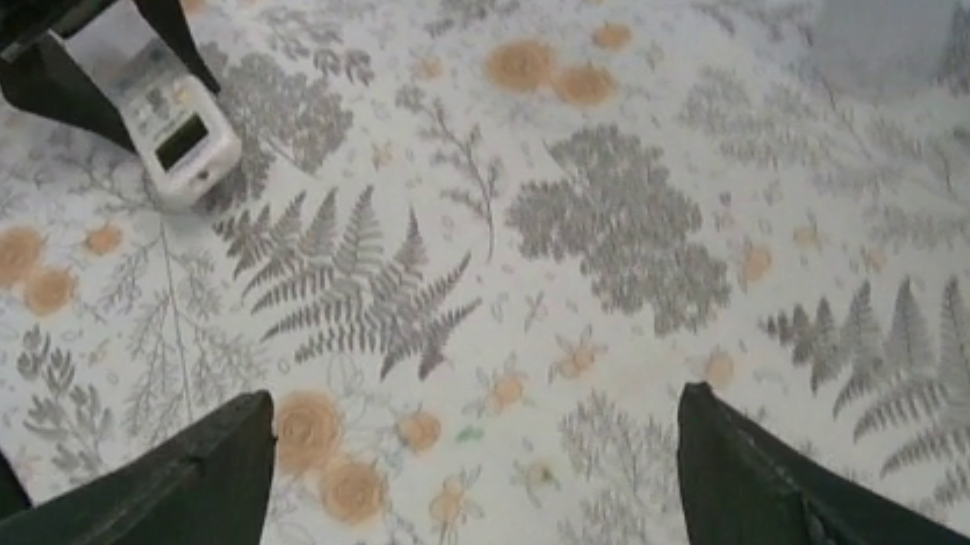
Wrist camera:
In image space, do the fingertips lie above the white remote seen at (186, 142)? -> no
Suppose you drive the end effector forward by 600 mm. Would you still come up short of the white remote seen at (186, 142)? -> no
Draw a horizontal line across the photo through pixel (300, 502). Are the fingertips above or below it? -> above
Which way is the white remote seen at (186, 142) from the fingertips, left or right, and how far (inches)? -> 6 in left
